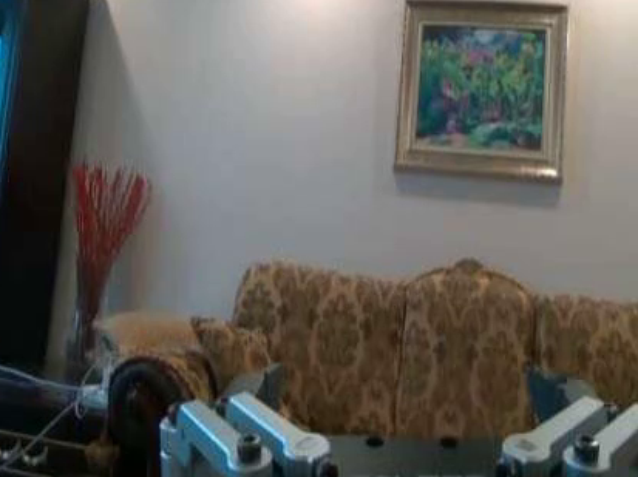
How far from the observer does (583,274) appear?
2188mm

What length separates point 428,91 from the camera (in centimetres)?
244.4

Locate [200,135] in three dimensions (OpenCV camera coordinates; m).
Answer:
(-0.626, -0.418, 2.756)

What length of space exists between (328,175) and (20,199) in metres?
1.524

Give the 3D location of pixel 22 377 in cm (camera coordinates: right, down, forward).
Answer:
(-115.1, 40.5, 210.9)

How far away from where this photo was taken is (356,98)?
255.3 centimetres

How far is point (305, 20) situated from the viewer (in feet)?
8.749

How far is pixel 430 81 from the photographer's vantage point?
2445 millimetres

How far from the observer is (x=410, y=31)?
2478 mm

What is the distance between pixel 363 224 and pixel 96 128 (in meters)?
1.574

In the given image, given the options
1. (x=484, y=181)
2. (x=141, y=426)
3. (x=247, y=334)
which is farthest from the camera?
(x=484, y=181)

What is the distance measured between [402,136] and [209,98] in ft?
3.488

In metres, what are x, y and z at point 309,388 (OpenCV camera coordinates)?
(-0.032, 0.458, 2.093)

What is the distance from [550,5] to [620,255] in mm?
953

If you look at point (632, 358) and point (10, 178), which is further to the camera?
point (10, 178)

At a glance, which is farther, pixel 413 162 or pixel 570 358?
pixel 413 162

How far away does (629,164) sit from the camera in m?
2.173

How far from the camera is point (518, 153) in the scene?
2.314 m

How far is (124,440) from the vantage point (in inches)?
66.63

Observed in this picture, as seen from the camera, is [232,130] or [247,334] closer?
[247,334]

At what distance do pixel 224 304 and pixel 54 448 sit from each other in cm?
93.5

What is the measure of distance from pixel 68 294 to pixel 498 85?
2.412 m

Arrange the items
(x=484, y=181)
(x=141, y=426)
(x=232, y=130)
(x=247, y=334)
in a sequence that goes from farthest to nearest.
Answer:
(x=232, y=130) > (x=484, y=181) > (x=247, y=334) > (x=141, y=426)
